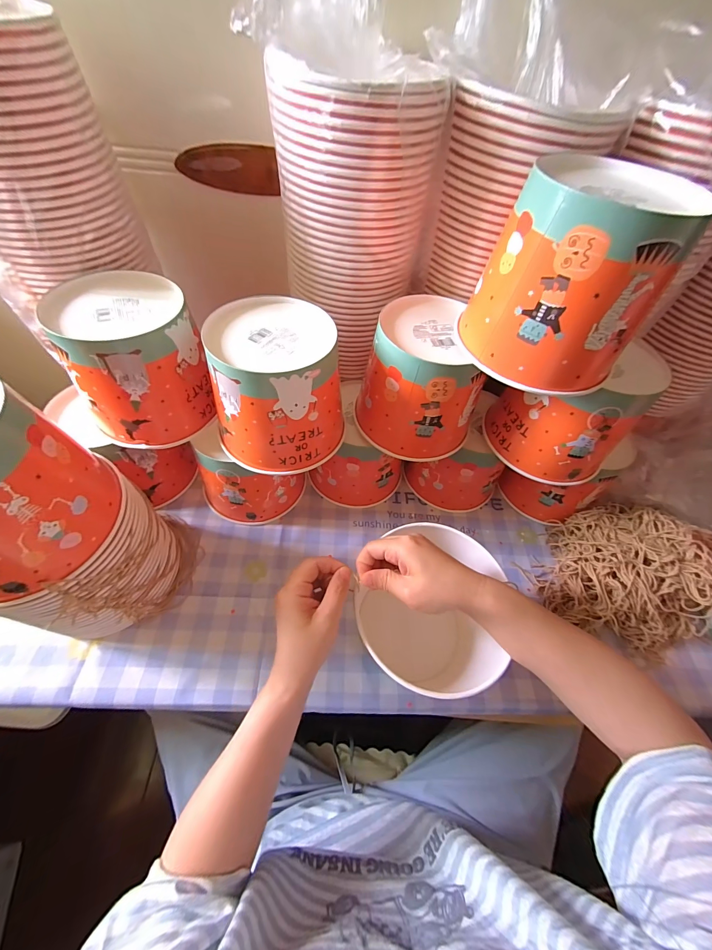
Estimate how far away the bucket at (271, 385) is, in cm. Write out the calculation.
Edge pixels: (271, 296), (272, 474)
True size ≈ 20.4 cm
Size in pixels = √((272 − 271)² + (474 − 296)²) = 178 px
Focal length ≈ 330 px
Depth = focal length × true size ÷ size in pixels = 330 × 20.4 ÷ 178 = 37.8 cm
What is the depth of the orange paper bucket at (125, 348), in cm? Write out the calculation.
Edge pixels: (94, 273), (180, 444)
True size ≈ 21.9 cm
Size in pixels = √((180 − 94)² + (444 − 273)²) = 191 px
Depth = focal length × true size ÷ size in pixels = 330 × 21.9 ÷ 191 = 37.8 cm
